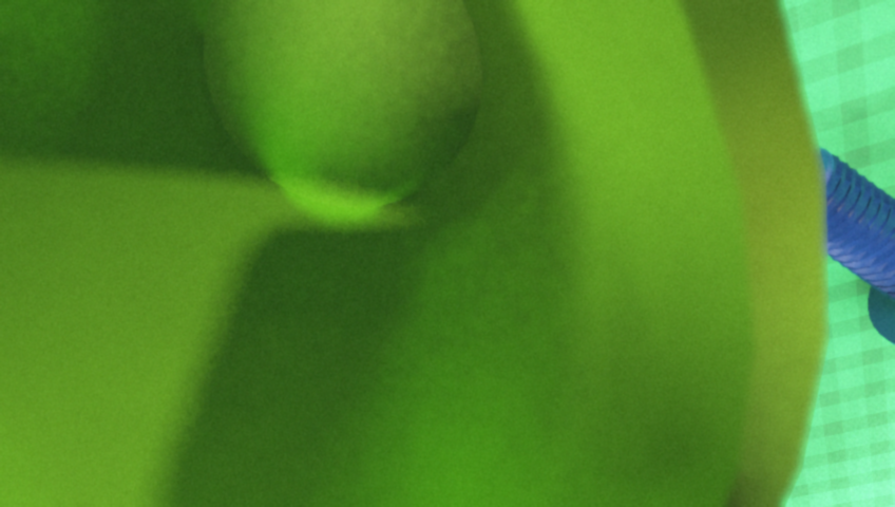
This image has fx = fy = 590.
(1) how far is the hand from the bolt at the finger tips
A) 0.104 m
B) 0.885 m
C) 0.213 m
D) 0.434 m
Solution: A
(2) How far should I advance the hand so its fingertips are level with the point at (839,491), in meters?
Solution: 0.010 m.
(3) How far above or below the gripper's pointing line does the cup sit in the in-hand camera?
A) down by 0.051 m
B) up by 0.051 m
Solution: B
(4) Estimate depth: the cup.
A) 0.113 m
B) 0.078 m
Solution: A
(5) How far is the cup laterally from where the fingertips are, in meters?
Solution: Left by 0.007 m.
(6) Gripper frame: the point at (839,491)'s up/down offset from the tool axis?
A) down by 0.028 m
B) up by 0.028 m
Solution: A
